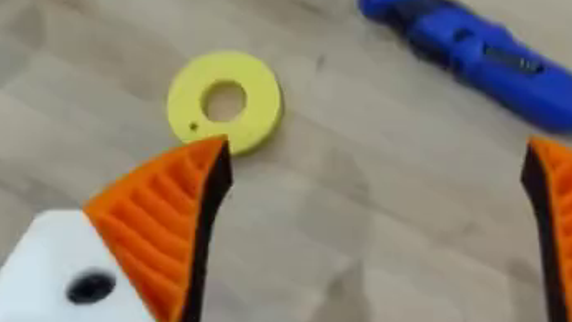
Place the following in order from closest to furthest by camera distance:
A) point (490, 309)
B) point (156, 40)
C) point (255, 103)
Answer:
point (490, 309), point (255, 103), point (156, 40)

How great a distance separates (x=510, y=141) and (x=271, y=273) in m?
0.212

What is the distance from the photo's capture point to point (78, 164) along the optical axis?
503 mm

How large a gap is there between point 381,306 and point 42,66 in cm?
34.2

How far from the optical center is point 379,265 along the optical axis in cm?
45.1

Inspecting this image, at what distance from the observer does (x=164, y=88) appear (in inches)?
20.23

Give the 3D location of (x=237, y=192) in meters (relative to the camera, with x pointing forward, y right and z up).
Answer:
(0.481, -0.037, -0.024)

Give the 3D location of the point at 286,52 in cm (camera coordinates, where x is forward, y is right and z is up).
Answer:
(51.1, 0.1, 9.3)

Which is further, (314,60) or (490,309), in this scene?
(314,60)

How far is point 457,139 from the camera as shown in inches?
18.51

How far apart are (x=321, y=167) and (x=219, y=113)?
0.313ft

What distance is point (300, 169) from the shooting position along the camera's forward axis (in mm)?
480

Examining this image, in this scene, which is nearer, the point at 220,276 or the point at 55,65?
the point at 220,276

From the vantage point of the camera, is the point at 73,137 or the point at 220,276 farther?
the point at 73,137

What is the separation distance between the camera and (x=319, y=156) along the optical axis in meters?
0.481

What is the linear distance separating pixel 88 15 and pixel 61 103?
0.271 feet

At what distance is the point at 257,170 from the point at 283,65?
9.3 cm

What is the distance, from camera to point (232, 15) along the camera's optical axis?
52.7 cm

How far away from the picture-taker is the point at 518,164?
45.8 cm

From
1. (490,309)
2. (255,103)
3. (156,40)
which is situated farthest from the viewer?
(156,40)

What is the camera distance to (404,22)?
0.474m

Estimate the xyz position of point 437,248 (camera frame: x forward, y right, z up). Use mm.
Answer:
(448, 113, -66)

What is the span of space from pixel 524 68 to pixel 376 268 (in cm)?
18.8
